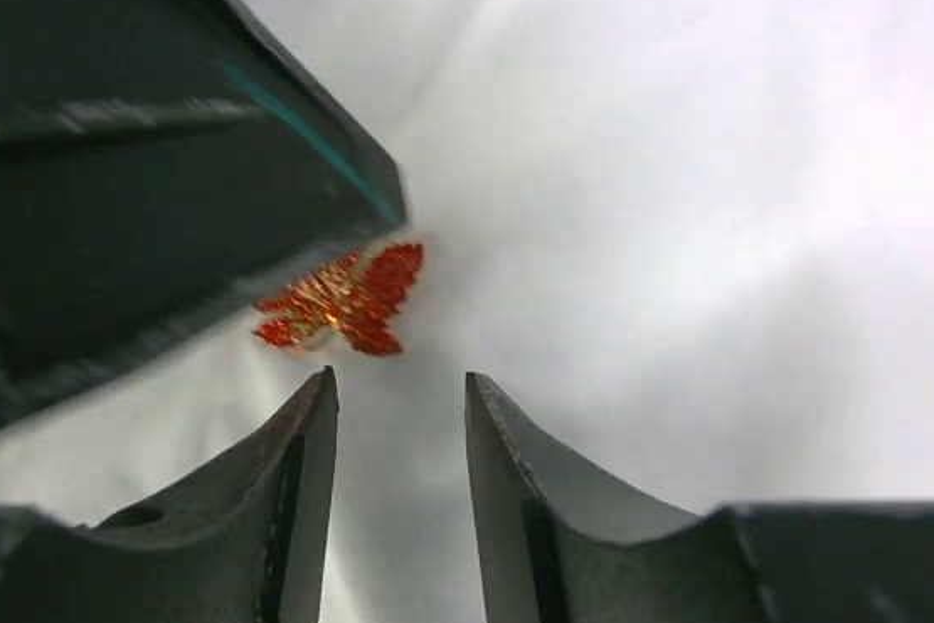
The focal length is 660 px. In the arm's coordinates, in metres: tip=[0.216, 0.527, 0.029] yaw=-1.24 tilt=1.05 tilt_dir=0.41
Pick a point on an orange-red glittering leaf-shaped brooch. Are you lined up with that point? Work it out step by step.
Orange-red glittering leaf-shaped brooch: at (350, 297)
Where the gripper would land if lowered straight down: (404, 392)
Gap right in the image ~ -0.014 m
Gap up in the image ~ 0.024 m
Image right, in the arm's axes = (cos(yaw), sin(yaw)) = (cos(-1.24), sin(-1.24)) = (0.325, -0.946)
Image up, in the arm's axes = (-sin(yaw), cos(yaw)) = (0.946, 0.325)
Move = gap right * image right + gap up * image up = -0.014 * (0.325, -0.946) + 0.024 * (0.946, 0.325) = (0.018, 0.021) m
Goal = tip + move = (0.216, 0.527) + (0.018, 0.021) = (0.234, 0.548) m
Length of the move = sqrt(0.018**2 + 0.021**2) = 0.028 m
Lined up (within 0.02 m)? 0.028 >= 0.02, so no
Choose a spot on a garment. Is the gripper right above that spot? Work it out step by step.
Garment: at (657, 111)
Where the gripper would land if lowered straight down: (404, 392)
Gap right in the image ~ 0.062 m
Gap up in the image ~ 0.067 m
Image right, in the arm's axes = (cos(yaw), sin(yaw)) = (cos(-1.24), sin(-1.24)) = (0.325, -0.946)
Image up, in the arm's axes = (-sin(yaw), cos(yaw)) = (0.946, 0.325)
Move = gap right * image right + gap up * image up = 0.062 * (0.325, -0.946) + 0.067 * (0.946, 0.325) = (0.084, -0.037) m
Goal = tip + move = (0.216, 0.527) + (0.084, -0.037) = (0.300, 0.490) m
Length of the move = sqrt(0.084**2 + (-0.037)**2) = 0.092 m
Lined up (within 0.02 m)? 0.092 >= 0.02, so no
